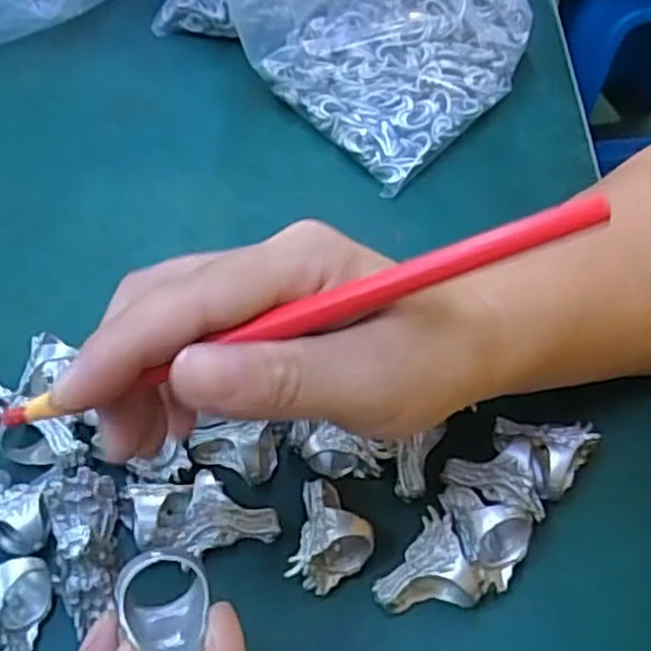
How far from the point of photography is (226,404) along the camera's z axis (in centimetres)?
18.0

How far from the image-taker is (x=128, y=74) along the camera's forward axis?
0.448 metres

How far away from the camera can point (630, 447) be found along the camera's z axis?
0.306m

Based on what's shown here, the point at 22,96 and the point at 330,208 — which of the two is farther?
the point at 22,96

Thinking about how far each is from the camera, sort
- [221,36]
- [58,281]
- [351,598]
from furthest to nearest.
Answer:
[221,36] > [58,281] > [351,598]

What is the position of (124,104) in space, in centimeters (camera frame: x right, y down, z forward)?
(-11.9, -13.0, 43.1)

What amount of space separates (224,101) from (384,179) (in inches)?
4.48

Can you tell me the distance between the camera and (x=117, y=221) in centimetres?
37.9

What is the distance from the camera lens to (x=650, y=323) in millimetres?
281

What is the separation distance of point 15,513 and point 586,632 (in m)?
0.213

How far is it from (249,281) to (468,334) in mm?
71

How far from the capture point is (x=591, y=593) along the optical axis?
0.279 meters

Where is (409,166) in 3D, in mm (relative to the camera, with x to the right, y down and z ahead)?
(45, -85, 390)

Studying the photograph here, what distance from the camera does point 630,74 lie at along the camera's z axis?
1.276 metres

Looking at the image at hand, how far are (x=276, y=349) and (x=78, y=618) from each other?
144 mm

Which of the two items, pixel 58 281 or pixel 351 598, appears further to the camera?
pixel 58 281

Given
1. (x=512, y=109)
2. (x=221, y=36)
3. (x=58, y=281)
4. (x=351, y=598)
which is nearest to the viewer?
(x=351, y=598)

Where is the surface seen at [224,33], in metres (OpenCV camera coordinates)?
(-0.063, -0.183, 0.457)

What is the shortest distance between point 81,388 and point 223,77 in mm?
316

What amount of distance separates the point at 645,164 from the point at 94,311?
256mm

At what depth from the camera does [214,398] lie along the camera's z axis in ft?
0.585

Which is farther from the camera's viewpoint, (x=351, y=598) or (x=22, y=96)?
(x=22, y=96)

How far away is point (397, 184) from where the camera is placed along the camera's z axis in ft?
1.273
